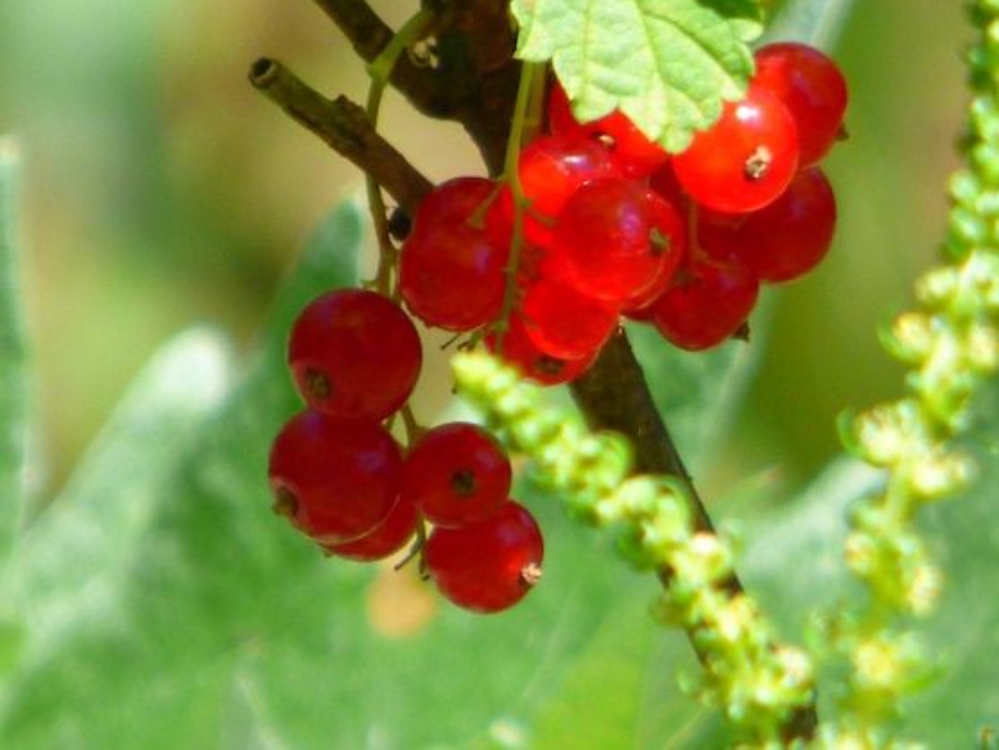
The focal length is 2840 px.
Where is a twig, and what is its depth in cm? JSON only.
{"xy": [341, 131], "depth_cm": 18.6}
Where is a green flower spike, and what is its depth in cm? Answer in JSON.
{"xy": [650, 546], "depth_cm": 15.6}
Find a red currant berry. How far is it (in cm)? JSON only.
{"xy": [456, 257], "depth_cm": 18.8}
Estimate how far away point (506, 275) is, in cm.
19.1
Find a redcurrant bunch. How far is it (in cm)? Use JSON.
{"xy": [544, 307], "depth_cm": 19.1}
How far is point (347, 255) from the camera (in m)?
0.279
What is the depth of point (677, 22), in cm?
18.8
